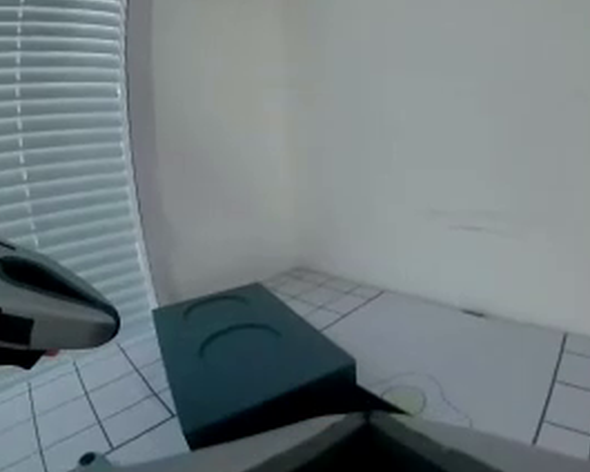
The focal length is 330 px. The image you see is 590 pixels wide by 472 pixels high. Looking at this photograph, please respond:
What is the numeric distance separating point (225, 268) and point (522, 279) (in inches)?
19.33

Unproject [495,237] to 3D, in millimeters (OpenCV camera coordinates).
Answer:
(270, -1, 404)

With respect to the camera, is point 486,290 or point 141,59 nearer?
point 486,290

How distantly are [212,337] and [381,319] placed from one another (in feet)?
0.797

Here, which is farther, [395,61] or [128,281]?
[128,281]

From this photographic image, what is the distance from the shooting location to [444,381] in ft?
1.021

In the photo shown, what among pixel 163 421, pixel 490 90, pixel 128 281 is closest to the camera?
pixel 163 421

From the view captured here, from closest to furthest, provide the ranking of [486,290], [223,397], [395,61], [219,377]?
[223,397], [219,377], [486,290], [395,61]

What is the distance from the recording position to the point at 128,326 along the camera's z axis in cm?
53.0

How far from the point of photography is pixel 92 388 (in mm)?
371

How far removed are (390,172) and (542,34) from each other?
0.961 ft

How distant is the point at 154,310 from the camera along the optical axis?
0.419 meters

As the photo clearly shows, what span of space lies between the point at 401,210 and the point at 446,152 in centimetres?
11.7

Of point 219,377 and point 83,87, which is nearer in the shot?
point 219,377

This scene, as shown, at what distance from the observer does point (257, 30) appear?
1.967 feet

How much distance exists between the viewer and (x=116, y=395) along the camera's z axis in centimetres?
35.6

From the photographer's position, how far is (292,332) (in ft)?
1.087

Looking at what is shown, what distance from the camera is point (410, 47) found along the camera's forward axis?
44.6 cm

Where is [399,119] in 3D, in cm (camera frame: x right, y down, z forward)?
(15.5, -18.2, 48.5)

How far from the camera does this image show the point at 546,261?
0.354 meters

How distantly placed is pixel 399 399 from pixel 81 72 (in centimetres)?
59.6

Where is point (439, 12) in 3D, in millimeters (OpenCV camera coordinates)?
(190, -324, 401)

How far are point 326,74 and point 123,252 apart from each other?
449 mm
